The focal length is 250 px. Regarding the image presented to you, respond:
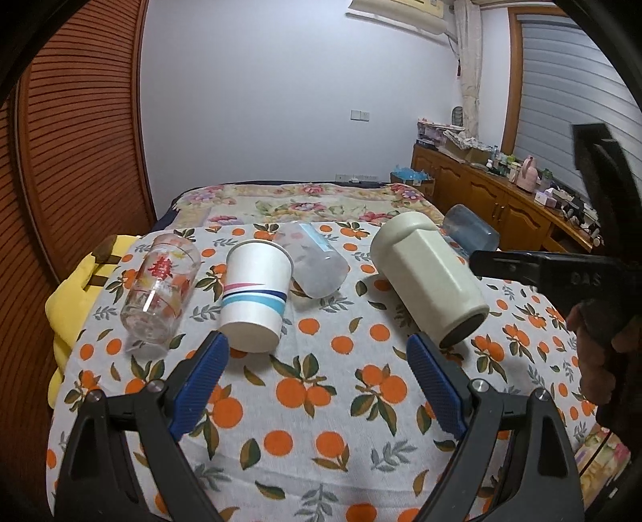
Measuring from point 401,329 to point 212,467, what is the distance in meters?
0.215

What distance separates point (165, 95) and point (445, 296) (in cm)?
229.3

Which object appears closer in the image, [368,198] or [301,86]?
[368,198]

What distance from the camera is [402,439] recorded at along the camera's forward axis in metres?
0.147

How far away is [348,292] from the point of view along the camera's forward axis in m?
0.281

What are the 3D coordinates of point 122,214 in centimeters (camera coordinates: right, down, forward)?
(-80.4, -21.4, 75.2)

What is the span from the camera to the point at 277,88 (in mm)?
1575

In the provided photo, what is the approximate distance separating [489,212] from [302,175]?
5.103ft

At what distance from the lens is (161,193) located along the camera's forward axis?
6.104 feet

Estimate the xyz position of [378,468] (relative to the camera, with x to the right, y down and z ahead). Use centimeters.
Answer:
(4.2, 14.3, 12.8)

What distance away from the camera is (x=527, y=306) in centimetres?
27.4

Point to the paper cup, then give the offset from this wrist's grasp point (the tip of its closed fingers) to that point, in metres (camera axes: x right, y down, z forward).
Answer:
[255,293], offset (-0.050, -0.014, 0.058)

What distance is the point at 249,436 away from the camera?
0.469 feet

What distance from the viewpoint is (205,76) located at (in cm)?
136.0

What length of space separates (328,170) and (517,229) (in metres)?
1.618

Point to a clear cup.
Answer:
[317, 261]

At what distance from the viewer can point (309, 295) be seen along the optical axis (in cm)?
25.7

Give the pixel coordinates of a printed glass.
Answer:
[161,289]

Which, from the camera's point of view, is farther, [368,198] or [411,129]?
[411,129]

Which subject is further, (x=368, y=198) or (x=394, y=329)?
(x=368, y=198)
